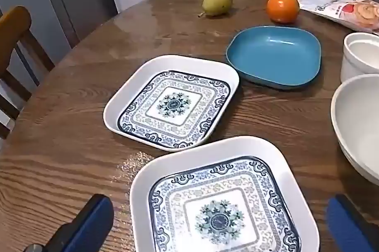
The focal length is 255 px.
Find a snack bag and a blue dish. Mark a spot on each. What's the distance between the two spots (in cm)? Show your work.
Snack bag: at (358, 12), depth ~ 38.0 cm
Blue dish: at (274, 56), depth ~ 36.4 cm
Gap in the image plane ~ 19.6 cm
Depth gap = 38.0 - 36.4 = 1.6 cm
Distance = sqrt(gap in the image plane**2 + depth gap**2) = sqrt(19.6**2 + 1.6**2) = 19.7 cm
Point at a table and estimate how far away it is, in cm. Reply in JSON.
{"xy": [64, 151], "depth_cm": 28.5}
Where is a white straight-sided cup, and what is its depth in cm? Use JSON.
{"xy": [371, 56], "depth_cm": 30.0}
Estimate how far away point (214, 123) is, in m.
0.281
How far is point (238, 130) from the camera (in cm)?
28.5
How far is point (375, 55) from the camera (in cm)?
29.6
